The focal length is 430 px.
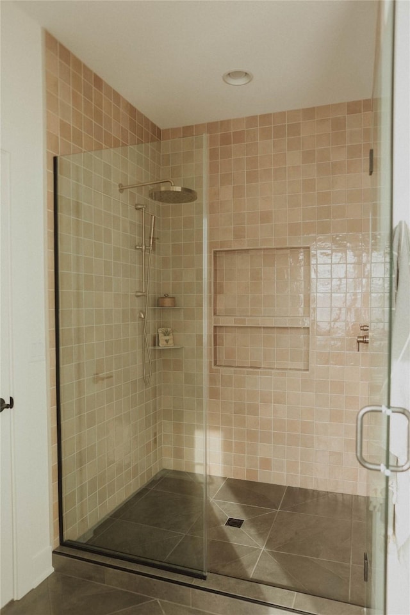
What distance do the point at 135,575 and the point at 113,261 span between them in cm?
164

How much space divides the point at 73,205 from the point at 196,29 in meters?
1.15

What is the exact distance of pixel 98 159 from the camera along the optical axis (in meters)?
2.39

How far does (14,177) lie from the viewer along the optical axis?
206 cm

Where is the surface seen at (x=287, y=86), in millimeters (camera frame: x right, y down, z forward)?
(563, -1510, 2914)

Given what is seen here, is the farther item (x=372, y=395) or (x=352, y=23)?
(x=352, y=23)

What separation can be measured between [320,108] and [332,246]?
1.05 m

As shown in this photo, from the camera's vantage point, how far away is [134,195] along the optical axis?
2.28 meters

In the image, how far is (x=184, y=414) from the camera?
85.6 inches

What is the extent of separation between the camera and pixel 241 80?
9.25 feet

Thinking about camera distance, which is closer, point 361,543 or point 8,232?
point 8,232

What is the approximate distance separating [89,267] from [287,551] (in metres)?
1.95

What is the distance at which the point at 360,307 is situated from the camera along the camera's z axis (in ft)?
10.2

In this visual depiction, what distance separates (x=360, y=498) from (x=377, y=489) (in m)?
2.02

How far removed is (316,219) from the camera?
322 centimetres

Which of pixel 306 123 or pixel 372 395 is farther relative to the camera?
pixel 306 123

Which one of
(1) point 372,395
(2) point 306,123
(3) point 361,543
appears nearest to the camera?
(1) point 372,395

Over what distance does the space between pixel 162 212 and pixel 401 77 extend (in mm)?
1255

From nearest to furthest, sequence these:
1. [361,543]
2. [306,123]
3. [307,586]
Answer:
1. [307,586]
2. [361,543]
3. [306,123]

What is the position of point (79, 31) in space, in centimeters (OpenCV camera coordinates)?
(-67, -148, 229)

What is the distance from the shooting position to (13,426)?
204 centimetres

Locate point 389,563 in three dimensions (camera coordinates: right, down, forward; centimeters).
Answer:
(56, 77, 128)

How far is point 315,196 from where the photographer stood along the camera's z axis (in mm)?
3221
